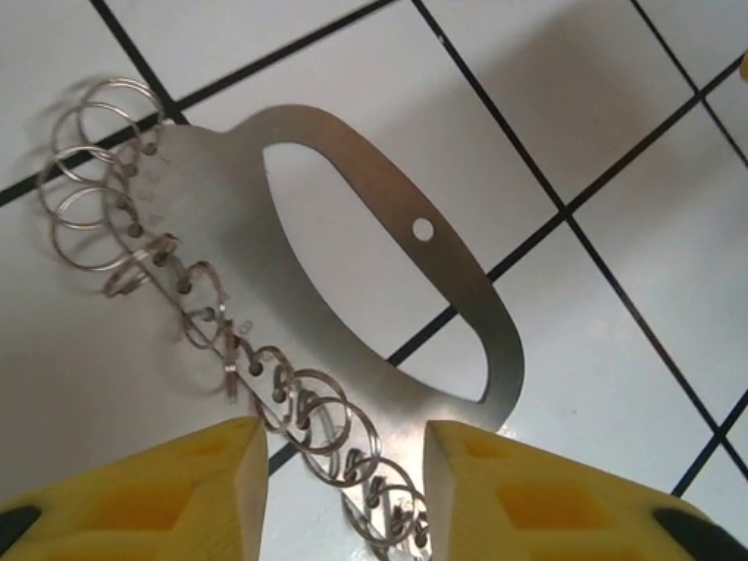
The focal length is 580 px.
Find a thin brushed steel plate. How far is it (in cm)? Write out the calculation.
Location: (200, 191)
Endpoints: (196, 127), (497, 428)
Span in the image = √((497 − 196)² + (428 − 127)²) = 426 px
True span ≈ 13.2 cm
Depth = focal length × true span ÷ span in the image = 580 × 13.2 ÷ 426 = 18.0 cm
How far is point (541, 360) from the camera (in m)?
0.19
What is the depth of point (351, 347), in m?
0.17
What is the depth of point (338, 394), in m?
0.17
